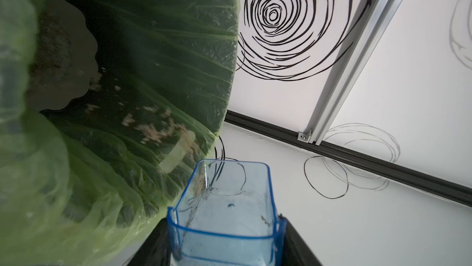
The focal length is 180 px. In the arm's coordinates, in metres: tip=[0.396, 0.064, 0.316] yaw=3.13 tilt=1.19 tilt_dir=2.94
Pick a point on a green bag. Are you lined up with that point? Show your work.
Green bag: at (139, 76)
Spot straight below the gripper: (104, 170)
Gap right in the picture ≈ 0.129 m
Gap up in the picture ≈ 0.000 m
Picture right, in the arm's axes = (cos(yaw), sin(yaw)) = (cos(3.13), sin(3.13)) = (-1.000, 0.012)
Picture up, in the arm's axes = (-sin(yaw), cos(yaw)) = (-0.012, -1.000)
Move = gap right × picture right + gap up × picture up = 0.129 × (-1.000, 0.012) + 0.000 × (-0.012, -1.000) = (-0.129, 0.002) m
New position = tip + move = (0.396, 0.064) + (-0.129, 0.002) = (0.267, 0.066) m
Length of the move = √((-0.129)² + 0.002²) = 0.129 m
Lined up (within 0.02 m)? 0.129 ≥ 0.02, so no
